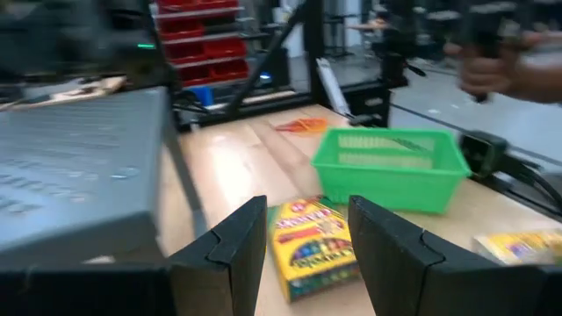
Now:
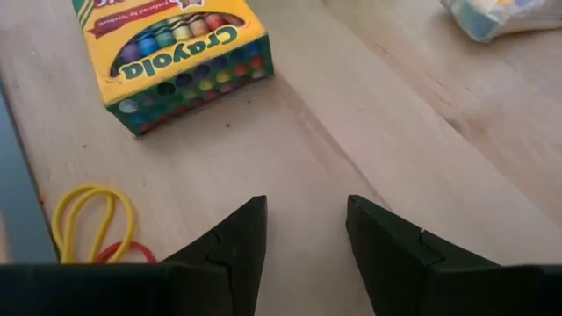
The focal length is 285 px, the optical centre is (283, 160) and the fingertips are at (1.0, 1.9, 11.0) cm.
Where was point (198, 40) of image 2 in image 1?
[333, 252]
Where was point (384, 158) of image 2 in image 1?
out of view
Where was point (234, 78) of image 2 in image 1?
[350, 276]
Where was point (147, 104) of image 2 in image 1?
[305, 283]
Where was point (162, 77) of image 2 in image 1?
[317, 270]
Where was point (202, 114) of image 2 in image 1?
[328, 294]
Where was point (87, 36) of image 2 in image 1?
[275, 242]
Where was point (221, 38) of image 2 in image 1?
[345, 252]
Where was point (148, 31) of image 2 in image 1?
[306, 243]
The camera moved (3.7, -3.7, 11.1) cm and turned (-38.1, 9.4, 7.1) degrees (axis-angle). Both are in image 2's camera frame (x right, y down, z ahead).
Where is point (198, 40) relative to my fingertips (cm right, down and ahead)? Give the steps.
Same point in image 1: (333, 252)
Lens distortion: small
Without the rotation = (333, 252) rotated by (38.1, -9.4, -7.1) degrees = (283, 51)
Shift in x = 283 - 198 = 85 px
Pixels from centre = 283 - 283 = 0 px
Depth = (focal length · move right - pixels from centre · move ahead) / shift = (285 · 3.7 - 0 · 11.1) / 85 = (1054.5 - 0) / 85 = 1054.5 / 85 = 12.4 cm
Right of the camera = (x - centre x) · depth / focal length = (198 - 283) · 12.4 / 285 = -3.7 cm
Down from the camera = (y - centre y) · depth / focal length = (40 - 160) · 12.4 / 285 = -5.2 cm
Offset = (right, down, depth) - fingertips = (-3.7, -5.2, 12.4) - (1.0, 1.9, 11.0) = (-4.7, -7.1, 1.4) cm
Is that point where the fingertips would close? no
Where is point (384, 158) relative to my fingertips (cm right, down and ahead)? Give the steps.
Same point in image 1: out of view, so can't triangulate
Estimated depth ≈ 12.0 cm
Right of the camera = (x - centre x) · depth / focal length = (384 - 283) · 12.0 / 285 = 4.3 cm
Down from the camera = (y - centre y) · depth / focal length = (158 - 160) · 12.0 / 285 = -0.1 cm
Offset = (right, down, depth) - fingertips = (4.3, -0.1, 12.0) - (1.0, 1.9, 11.0) = (3.3, -2.0, 1.0) cm
Is that point where the fingertips would close? no
